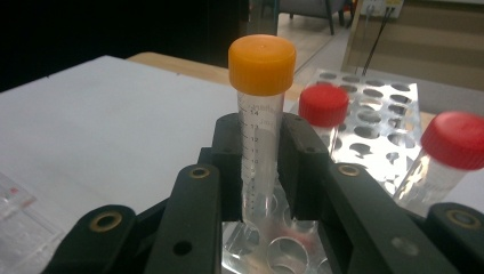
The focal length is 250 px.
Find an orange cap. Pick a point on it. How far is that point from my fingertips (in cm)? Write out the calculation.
Where the fingertips would meet: at (261, 151), depth ≈ 11.2 cm
Orange cap: at (260, 54), depth ≈ 6.4 cm
Ahead = object depth − fingertip depth = 6.4 − 11.2 = -4.8 cm
Right of the fingertips ≈ -0.4 cm
Down from the fingertips ≈ -2.8 cm
Straight-line distance = √(ahead² + right² + down²) = √((-4.8)² + (-0.4)² + (-2.8)²) = 5.6 cm
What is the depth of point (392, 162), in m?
0.163
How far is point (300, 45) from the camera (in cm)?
278.9
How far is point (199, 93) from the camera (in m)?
0.397
